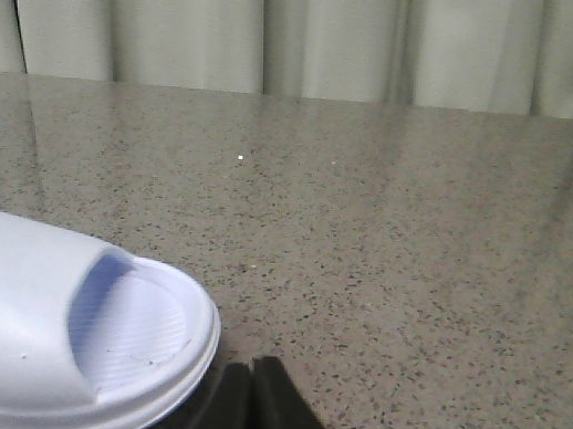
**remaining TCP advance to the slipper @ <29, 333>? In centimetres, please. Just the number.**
4.3

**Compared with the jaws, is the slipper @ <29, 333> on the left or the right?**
left

